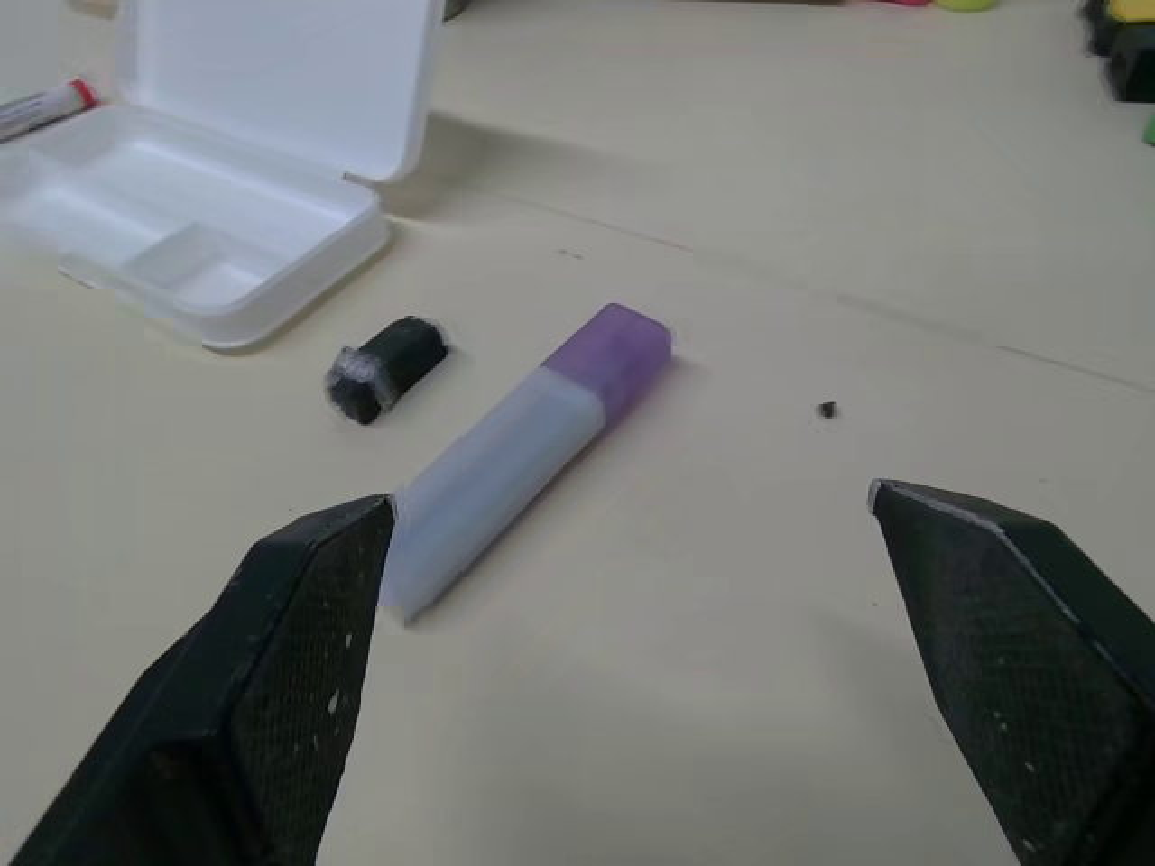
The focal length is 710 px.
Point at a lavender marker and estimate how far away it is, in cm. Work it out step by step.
Pixel: (488, 477)
Opposite edges: (481, 421), (544, 486)
Apparent span = √((544 − 481)² + (486 − 421)²) = 91 px
Actual span ≈ 2.6 cm
Depth = focal length × actual span ÷ apparent span = 710 × 2.6 ÷ 91 = 20.3 cm
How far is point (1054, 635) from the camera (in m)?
0.065
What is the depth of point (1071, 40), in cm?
37.9
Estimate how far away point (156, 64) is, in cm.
33.9
